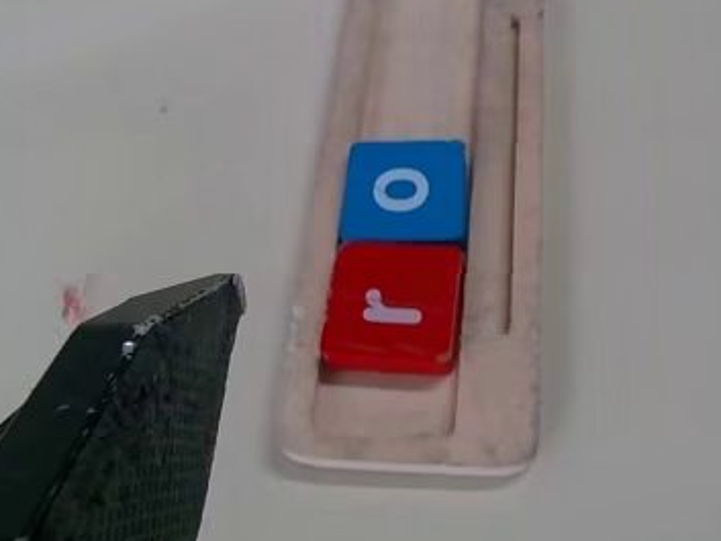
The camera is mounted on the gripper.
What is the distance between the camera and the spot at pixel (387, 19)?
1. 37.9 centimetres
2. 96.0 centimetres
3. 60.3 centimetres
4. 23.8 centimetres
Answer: 4
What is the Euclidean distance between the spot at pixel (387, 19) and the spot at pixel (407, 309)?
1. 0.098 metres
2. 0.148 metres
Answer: 1
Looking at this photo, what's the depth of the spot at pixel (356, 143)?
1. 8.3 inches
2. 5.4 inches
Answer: 1
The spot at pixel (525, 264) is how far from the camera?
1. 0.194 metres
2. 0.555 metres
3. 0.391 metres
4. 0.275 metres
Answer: 1
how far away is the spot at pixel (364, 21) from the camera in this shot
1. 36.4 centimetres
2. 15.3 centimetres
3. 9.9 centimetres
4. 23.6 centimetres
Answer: 4
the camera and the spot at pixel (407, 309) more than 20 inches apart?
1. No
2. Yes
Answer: 1
